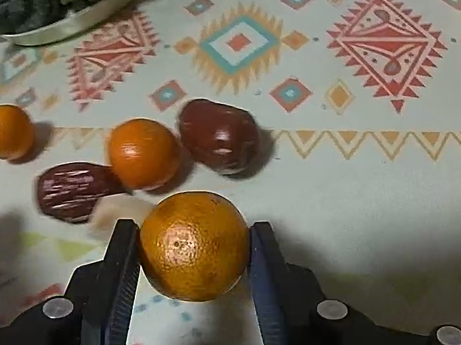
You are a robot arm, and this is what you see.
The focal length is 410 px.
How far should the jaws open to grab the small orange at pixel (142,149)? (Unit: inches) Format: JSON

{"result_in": 1.3}

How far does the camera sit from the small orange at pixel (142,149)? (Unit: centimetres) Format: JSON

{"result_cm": 17.6}

